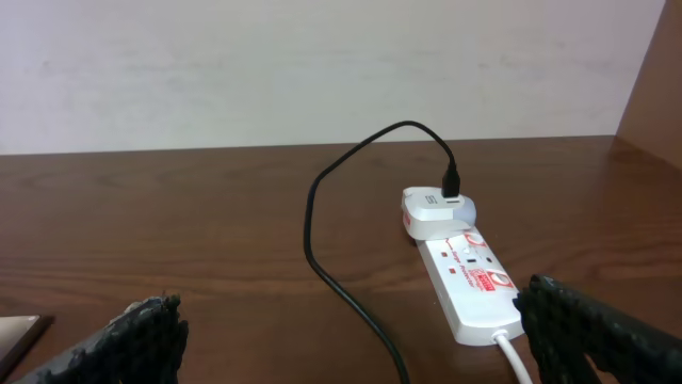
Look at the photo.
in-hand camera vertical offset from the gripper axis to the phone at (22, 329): Down 0.146 m.
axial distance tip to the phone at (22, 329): 0.132 m.
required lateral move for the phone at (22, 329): Left.
